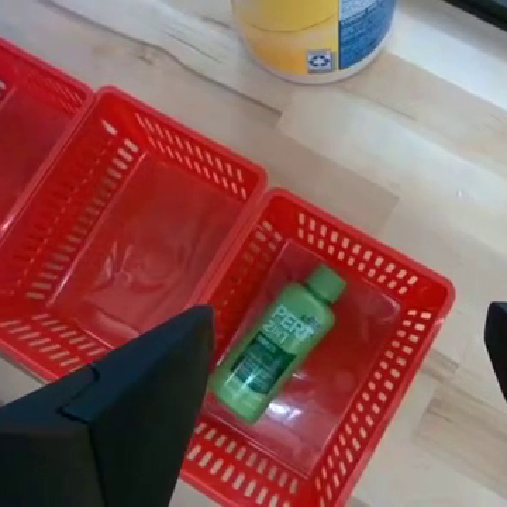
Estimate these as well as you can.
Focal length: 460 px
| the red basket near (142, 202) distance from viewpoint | 12.0 inches |
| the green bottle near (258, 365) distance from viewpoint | 10.2 inches |
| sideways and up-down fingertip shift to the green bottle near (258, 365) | left by 1.7 inches, down by 3.7 inches |
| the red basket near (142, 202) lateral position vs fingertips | left by 5.0 inches |
